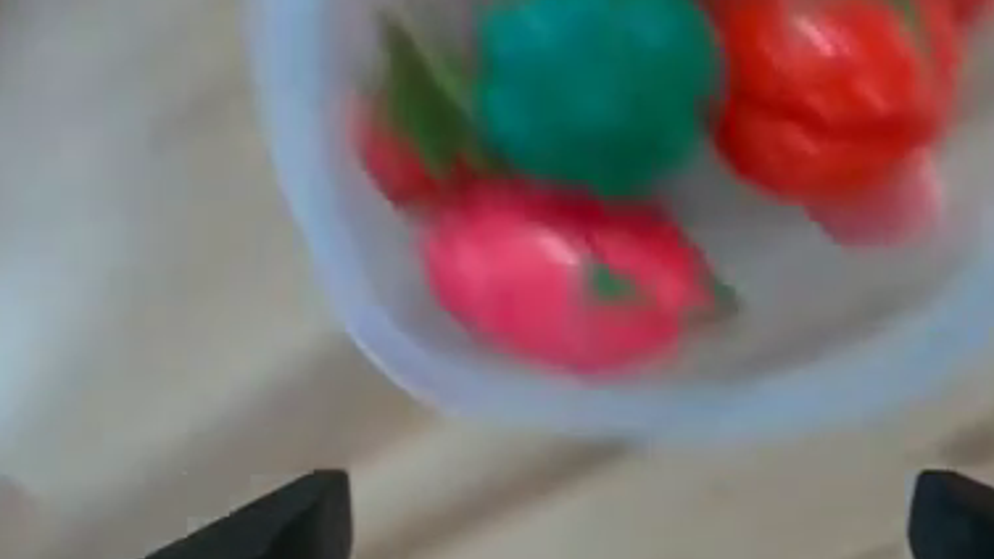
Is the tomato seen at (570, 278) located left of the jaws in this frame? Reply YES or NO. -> YES.
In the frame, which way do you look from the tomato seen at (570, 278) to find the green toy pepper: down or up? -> up
